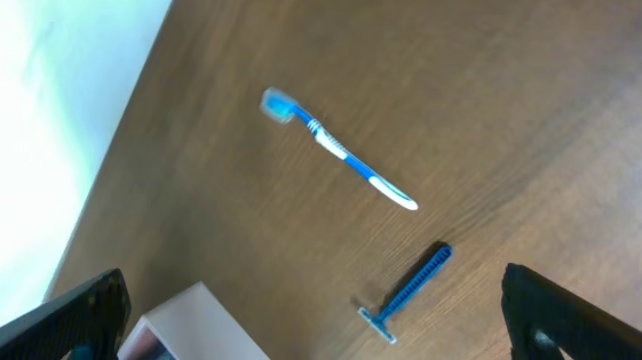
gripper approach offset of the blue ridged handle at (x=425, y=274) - 0.20 metres
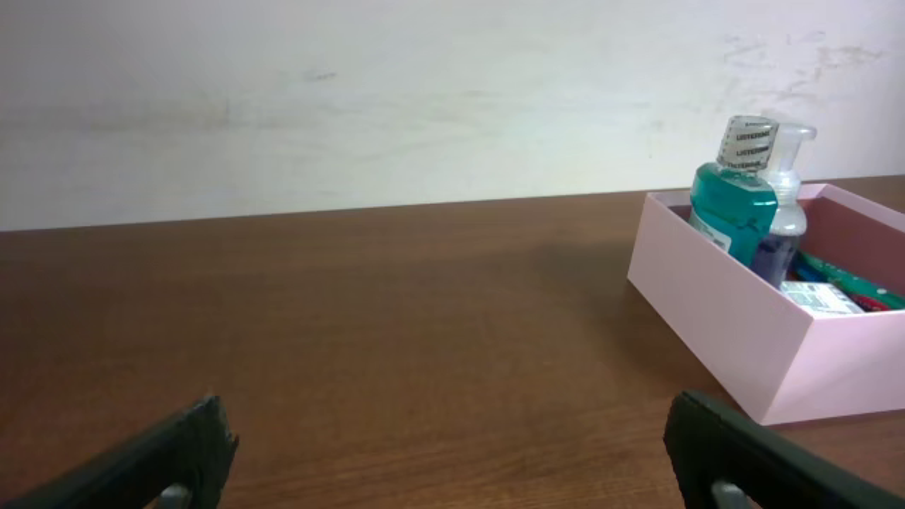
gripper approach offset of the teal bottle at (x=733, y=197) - 0.24 metres
